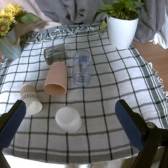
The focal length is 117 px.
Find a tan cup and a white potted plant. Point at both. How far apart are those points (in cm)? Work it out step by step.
Tan cup: pixel (56, 80), depth ≈ 35.8 cm
White potted plant: pixel (122, 26), depth ≈ 40.3 cm
Difference across the image ≈ 31.6 cm
Depth difference = 40.3 - 35.8 = 4.5 cm
Straight-line distance = √(difference across the image² + depth difference²) = √(31.6² + 4.5²) = 31.9 cm
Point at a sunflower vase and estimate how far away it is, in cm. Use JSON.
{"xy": [2, 32], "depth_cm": 39.2}
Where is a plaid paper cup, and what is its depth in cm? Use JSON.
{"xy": [30, 99], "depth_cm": 32.8}
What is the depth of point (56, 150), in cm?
26.9
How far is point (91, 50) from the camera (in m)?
0.521
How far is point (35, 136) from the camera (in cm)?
30.6
